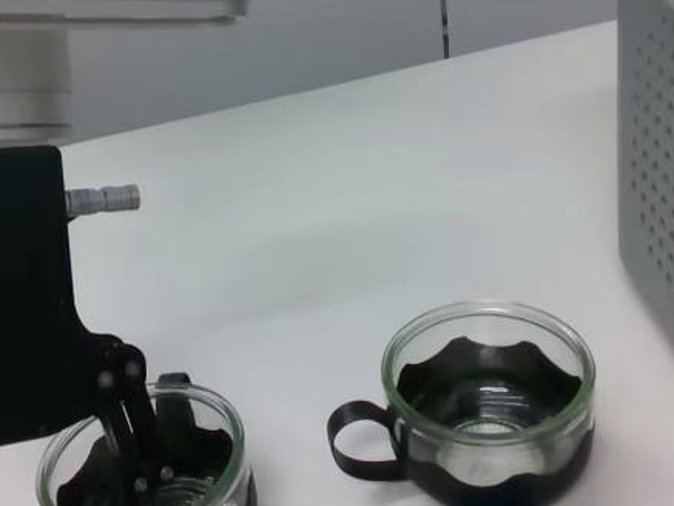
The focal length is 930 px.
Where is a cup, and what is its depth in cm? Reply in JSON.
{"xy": [486, 420], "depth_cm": 37.8}
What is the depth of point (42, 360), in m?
0.28
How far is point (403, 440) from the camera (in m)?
0.35
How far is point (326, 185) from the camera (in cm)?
56.0
